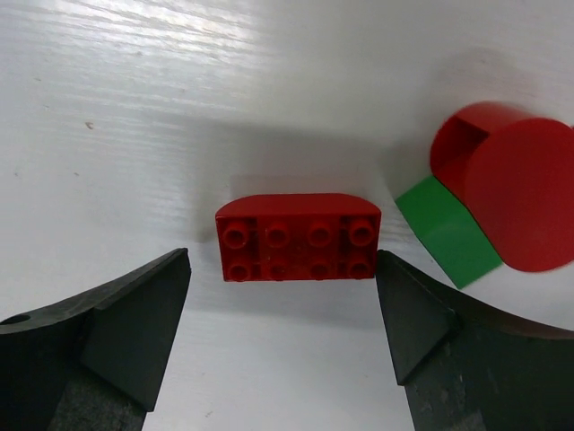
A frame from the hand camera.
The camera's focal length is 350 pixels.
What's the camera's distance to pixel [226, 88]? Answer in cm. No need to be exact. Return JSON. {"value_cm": 13}
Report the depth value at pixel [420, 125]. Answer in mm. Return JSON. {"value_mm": 138}
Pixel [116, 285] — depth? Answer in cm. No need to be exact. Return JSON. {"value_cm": 10}
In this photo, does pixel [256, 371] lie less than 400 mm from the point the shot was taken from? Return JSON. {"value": true}
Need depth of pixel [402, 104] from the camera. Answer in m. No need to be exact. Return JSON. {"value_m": 0.13}
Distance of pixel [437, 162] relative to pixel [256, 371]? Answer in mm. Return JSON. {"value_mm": 146}
